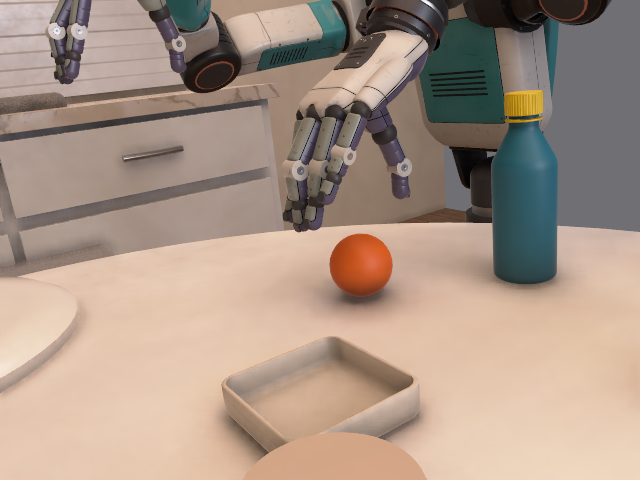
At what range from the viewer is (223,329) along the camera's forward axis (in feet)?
1.58

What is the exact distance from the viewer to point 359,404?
0.35 meters

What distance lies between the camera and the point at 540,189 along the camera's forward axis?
477 millimetres

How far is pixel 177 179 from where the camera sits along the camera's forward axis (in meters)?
1.94

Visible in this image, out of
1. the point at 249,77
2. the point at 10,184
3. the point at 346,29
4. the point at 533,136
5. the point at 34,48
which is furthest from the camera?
the point at 249,77

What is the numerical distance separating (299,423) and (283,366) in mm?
51

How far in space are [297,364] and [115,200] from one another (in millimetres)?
1622

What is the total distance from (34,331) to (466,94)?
2.329ft

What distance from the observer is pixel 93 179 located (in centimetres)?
178.5

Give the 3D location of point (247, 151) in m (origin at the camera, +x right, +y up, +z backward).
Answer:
(-0.257, 0.314, -2.064)

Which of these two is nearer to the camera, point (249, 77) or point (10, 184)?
point (10, 184)

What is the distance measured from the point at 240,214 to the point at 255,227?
0.264 feet

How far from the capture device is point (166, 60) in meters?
2.55

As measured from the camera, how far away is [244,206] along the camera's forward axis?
2.10 metres

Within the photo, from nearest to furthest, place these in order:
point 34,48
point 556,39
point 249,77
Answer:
point 556,39 → point 34,48 → point 249,77

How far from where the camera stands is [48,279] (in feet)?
2.19

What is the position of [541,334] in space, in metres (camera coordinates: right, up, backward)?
(0.158, -0.067, -0.415)

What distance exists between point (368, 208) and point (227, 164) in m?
1.48

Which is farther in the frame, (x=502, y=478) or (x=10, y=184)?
(x=10, y=184)

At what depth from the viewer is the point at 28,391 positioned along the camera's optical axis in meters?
0.41

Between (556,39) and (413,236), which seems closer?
(413,236)

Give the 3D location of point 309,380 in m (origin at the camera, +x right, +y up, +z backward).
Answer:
(-0.007, -0.092, -0.382)

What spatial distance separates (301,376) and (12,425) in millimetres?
188
